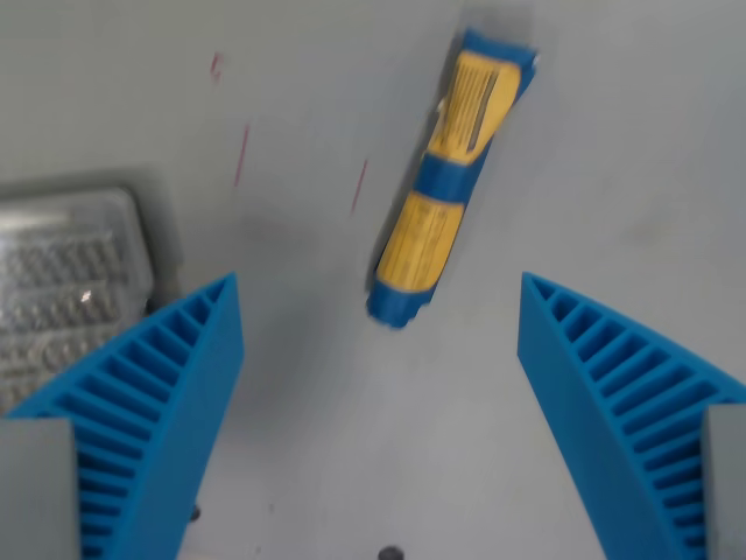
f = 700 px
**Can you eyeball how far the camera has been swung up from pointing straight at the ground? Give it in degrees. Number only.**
22

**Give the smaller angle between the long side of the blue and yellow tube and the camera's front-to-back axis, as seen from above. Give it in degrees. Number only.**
22

